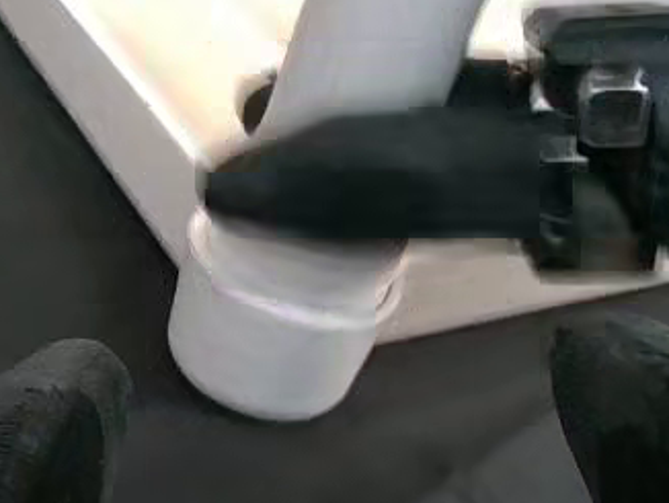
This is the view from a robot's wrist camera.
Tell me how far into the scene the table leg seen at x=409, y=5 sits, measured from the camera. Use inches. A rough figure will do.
About 6in
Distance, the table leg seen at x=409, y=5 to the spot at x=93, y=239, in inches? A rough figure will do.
About 5in
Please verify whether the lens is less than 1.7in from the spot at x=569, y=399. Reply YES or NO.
NO
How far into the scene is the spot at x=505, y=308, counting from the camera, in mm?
About 276mm
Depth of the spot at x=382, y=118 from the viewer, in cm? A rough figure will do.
About 17cm
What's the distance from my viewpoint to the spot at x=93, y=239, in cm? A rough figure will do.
About 24cm
